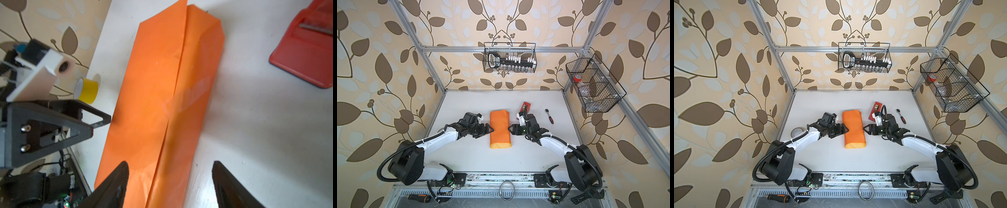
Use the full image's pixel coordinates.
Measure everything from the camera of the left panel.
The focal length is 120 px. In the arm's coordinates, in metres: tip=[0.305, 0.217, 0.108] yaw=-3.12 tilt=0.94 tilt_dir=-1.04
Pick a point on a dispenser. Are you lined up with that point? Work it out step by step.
Dispenser: at (306, 53)
Going straight down, the gripper lands at: (206, 155)
Offset right in the image ≈ 0.112 m
Offset up in the image ≈ 0.087 m
Image right, in the arm's axes = (cos(yaw), sin(yaw)) = (cos(-3.12), sin(-3.12)) = (-1.000, -0.022)
Image up, in the arm's axes = (-sin(yaw), cos(yaw)) = (0.022, -1.000)
Move = offset right × image right + offset up × image up = 0.112 × (-1.000, -0.022) + 0.087 × (0.022, -1.000) = (-0.110, -0.089) m
New position = tip + move = (0.305, 0.217) + (-0.110, -0.089) = (0.195, 0.128) m
Distance to move = √((-0.110)² + (-0.089)²) = 0.141 m
Lined up (within 0.02 m)? 0.141 ≥ 0.02, so no
